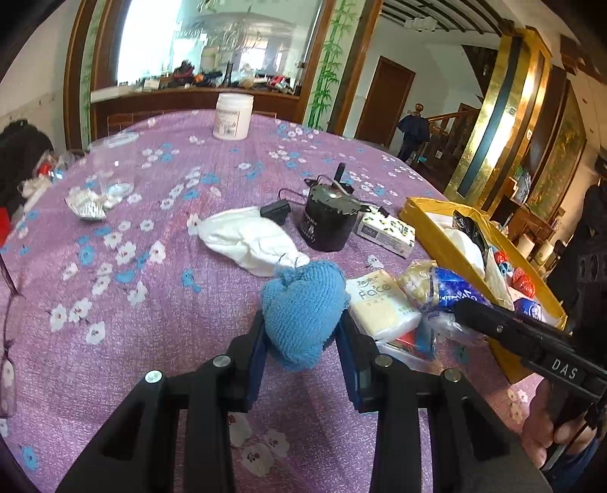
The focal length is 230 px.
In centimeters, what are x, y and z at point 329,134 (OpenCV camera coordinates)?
(8.5, -37.8, 65.9)

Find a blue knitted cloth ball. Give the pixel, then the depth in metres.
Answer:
(303,303), 0.093 metres

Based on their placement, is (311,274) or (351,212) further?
(351,212)

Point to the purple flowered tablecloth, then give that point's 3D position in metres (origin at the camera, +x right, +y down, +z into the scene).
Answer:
[132,303], at (-0.132, 0.038, 0.144)

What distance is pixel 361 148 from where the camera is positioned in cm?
67.5

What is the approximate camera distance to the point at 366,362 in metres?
0.078

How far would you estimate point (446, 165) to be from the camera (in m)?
2.777

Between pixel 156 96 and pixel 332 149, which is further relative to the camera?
pixel 156 96

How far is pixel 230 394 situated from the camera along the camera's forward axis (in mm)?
65

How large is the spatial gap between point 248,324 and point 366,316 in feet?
0.286

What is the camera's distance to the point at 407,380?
0.215ft

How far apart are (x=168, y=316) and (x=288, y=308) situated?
11.2cm

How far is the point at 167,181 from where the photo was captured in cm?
29.1

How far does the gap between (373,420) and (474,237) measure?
34.1 centimetres

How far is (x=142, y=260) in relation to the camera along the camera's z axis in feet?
0.584

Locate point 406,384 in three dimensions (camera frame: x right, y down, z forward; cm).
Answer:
(3.5, 4.3, 6.4)

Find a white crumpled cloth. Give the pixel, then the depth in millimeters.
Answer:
[250,243], 183 millimeters

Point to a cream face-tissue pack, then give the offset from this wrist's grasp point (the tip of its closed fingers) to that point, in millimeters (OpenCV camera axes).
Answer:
(382, 303), offset (61, 2, 38)

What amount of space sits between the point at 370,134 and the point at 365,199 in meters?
5.015

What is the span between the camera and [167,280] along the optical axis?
0.550 ft

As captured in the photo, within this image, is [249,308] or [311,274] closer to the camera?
[311,274]
